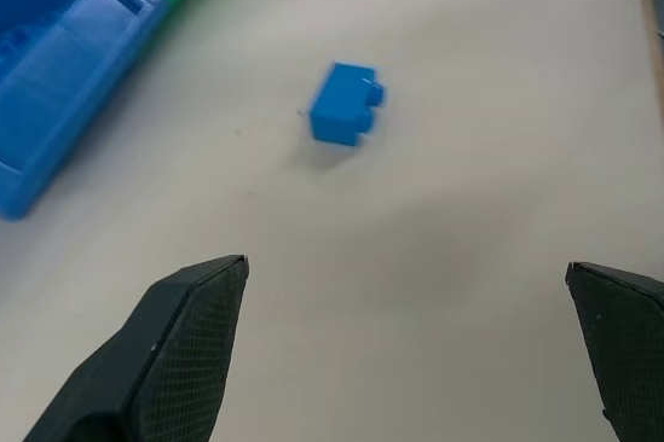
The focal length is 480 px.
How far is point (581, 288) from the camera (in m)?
0.097
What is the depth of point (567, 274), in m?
0.104
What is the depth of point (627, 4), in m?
0.227
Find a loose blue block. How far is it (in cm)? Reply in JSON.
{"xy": [346, 105], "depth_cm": 19.3}
